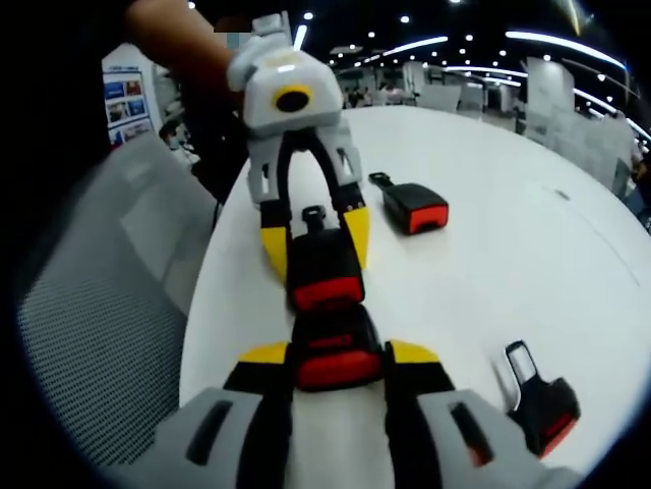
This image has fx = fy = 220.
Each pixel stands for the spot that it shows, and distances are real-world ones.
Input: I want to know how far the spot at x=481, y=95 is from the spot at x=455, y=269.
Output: Measured point to point, the spot at x=481, y=95 and the spot at x=455, y=269 are 587.3 centimeters apart.
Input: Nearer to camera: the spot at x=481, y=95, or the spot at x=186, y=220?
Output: Measured from the camera, the closer of the spot at x=481, y=95 and the spot at x=186, y=220 is the spot at x=186, y=220.
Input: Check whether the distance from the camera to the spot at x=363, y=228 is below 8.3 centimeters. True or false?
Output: false
